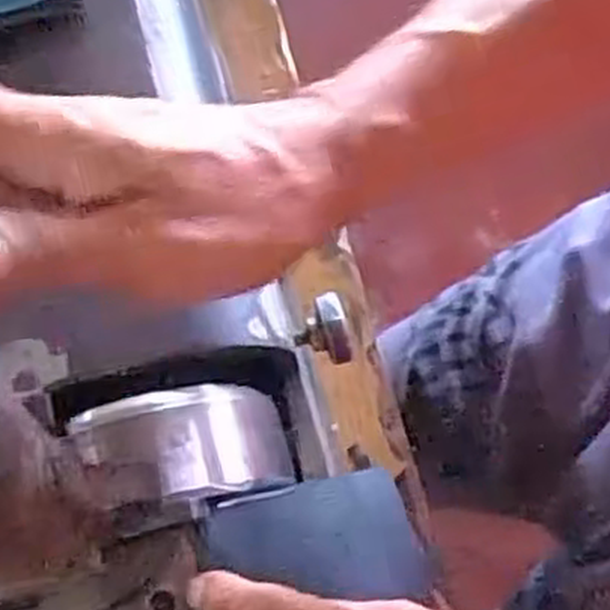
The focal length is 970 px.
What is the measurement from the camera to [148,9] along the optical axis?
438 mm

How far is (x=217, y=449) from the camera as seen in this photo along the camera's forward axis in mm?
377

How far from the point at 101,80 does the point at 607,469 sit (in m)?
0.304

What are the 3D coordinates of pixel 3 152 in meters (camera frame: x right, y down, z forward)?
(-0.078, -0.039, 0.247)

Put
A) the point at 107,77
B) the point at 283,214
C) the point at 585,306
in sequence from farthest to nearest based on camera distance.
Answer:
the point at 585,306, the point at 107,77, the point at 283,214

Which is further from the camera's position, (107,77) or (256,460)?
(107,77)

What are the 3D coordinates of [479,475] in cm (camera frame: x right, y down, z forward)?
(9.7, 9.4, 55.8)

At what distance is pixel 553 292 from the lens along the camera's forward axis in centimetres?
52.7

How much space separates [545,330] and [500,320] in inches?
1.41

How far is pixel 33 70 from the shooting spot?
1.378 ft

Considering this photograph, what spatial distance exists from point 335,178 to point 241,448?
0.143m

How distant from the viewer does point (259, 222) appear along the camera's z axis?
0.865 ft

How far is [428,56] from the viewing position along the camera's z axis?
0.289 meters

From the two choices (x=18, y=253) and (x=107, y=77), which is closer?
(x=18, y=253)

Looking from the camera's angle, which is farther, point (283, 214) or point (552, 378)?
point (552, 378)

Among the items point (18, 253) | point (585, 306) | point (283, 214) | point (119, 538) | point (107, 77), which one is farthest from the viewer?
point (585, 306)

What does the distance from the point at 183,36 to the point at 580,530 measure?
31.0 centimetres

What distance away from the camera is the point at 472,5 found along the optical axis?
0.995 feet

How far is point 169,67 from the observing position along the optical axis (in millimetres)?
430

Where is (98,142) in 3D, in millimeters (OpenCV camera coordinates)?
(-53, -42, 247)

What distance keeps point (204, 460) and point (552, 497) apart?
0.226 meters

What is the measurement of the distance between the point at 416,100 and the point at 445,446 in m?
0.328

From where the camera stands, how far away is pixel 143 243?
248 millimetres
